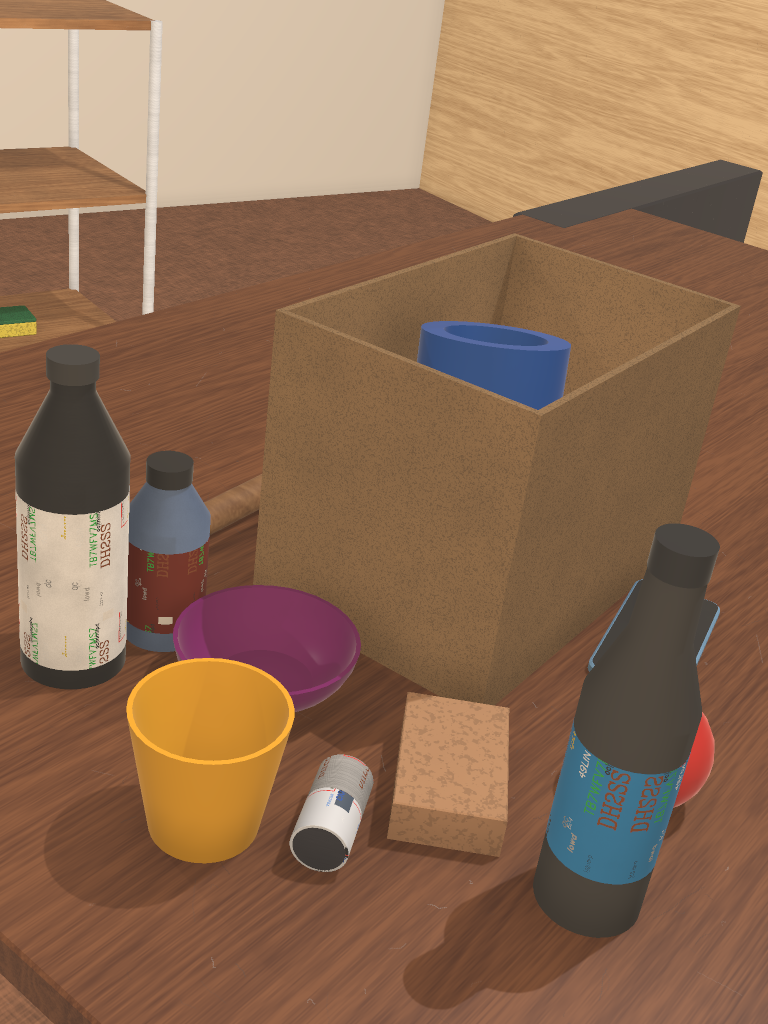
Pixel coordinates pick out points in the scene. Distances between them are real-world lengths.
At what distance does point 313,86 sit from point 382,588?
13.948 feet

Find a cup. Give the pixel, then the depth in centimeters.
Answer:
(210,729), 70.3 centimeters

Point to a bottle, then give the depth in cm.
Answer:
(165, 550), 78.6 cm

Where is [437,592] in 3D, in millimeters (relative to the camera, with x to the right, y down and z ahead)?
(34, 52, 790)

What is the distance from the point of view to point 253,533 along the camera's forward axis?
0.97 meters

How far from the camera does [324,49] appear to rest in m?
4.67

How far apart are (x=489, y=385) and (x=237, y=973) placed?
418 millimetres

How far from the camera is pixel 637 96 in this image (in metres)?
4.22

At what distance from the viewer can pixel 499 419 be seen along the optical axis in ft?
2.35

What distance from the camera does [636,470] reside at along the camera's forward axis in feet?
2.85

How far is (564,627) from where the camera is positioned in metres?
0.87

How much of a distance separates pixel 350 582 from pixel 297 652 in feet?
0.20

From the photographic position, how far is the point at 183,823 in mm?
646

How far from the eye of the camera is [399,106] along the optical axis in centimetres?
499.7

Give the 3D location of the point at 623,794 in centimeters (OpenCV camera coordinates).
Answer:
(11.8, 14.0, 60.6)

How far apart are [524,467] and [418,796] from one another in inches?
7.80

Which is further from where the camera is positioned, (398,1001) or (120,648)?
(120,648)

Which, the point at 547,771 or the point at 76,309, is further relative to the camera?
the point at 76,309

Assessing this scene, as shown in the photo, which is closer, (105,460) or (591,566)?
(105,460)
